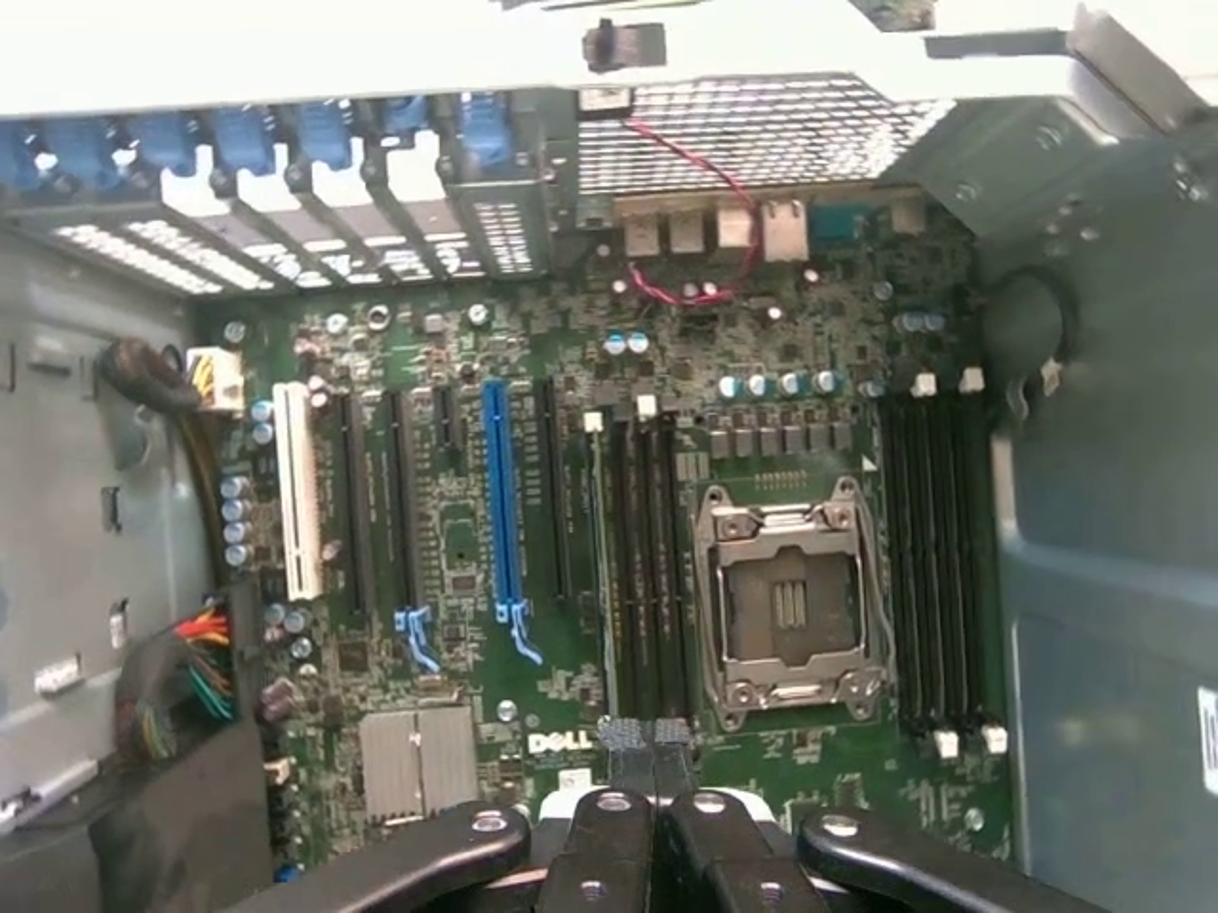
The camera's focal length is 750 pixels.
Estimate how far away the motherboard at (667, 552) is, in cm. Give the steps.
Actual span ~ 29.5 cm
Edges: (261, 582), (967, 530)
Span in the image = sqrt((967 - 261)**2 + (582 - 530)**2) = 708 px
Distance = focal length * actual span / span in the image = 750 * 29.5 / 708 = 31.2 cm
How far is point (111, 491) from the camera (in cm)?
24.8
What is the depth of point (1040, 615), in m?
0.294
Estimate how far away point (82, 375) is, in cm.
23.7
